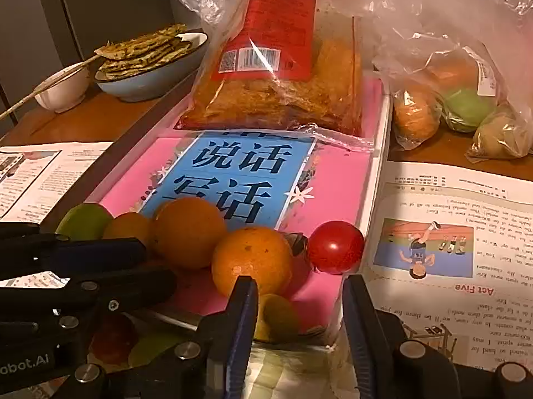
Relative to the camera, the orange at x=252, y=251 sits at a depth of 15.8 cm.
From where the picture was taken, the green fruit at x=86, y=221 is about 18.5 cm away.
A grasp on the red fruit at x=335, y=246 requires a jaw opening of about 2.9 cm.
